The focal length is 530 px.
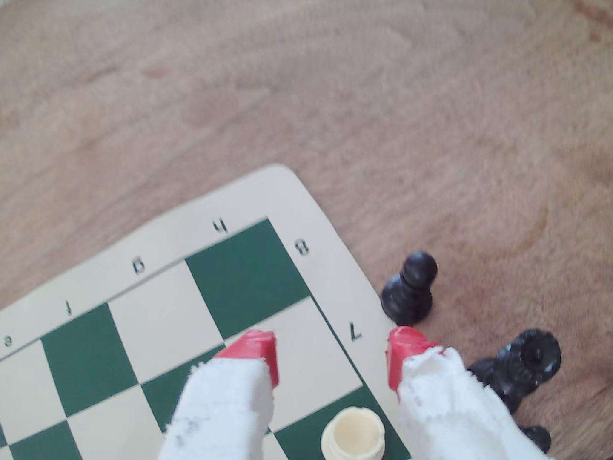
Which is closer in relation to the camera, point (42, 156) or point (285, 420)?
point (285, 420)

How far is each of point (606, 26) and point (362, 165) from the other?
206mm

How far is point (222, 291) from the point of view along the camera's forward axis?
0.194 m

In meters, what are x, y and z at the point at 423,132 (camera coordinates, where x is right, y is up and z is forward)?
(0.051, 0.043, 0.224)

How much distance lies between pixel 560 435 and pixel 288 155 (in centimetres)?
15.9

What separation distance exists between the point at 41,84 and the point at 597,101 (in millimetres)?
311

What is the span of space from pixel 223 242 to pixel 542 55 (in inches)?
7.66

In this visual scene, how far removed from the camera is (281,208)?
0.686 ft

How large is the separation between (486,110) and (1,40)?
1.066 feet

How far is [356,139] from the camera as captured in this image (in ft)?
0.735

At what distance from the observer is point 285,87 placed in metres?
0.239

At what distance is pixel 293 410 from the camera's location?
0.172 meters

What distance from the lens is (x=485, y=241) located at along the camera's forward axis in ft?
0.654

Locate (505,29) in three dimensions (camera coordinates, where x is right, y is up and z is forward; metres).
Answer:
(0.109, 0.114, 0.257)

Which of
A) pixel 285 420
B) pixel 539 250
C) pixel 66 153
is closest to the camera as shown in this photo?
pixel 285 420

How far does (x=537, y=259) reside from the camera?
19.5 cm

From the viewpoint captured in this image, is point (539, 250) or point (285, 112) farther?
point (285, 112)

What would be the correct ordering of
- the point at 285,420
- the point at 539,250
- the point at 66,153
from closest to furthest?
1. the point at 285,420
2. the point at 539,250
3. the point at 66,153

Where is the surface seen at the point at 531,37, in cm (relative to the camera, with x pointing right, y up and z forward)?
(12.5, 11.1, 25.5)

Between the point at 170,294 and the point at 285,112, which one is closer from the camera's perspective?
the point at 170,294

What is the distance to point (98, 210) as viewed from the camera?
0.214m

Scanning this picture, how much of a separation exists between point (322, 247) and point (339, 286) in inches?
0.68

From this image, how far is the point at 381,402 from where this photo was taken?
0.172m
